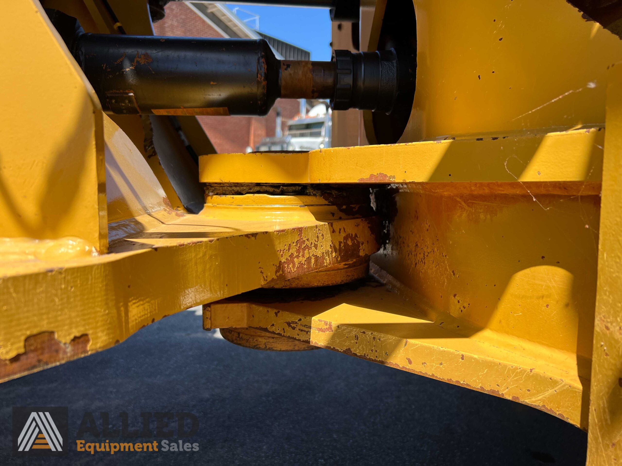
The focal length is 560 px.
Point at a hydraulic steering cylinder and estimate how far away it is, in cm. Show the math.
Location: (232, 76)
Edge pixels: (82, 69), (413, 84)
Size in the image = sqrt((413 - 82)^2 + (84 - 69)^2) = 331 px
Physical size ≈ 50.0 cm
Distance from the camera = focal length * physical size / size in the image = 560 * 50.0 / 331 = 84.6 cm
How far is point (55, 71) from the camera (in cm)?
48.7
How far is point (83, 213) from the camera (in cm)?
49.5
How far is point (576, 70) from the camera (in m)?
0.580
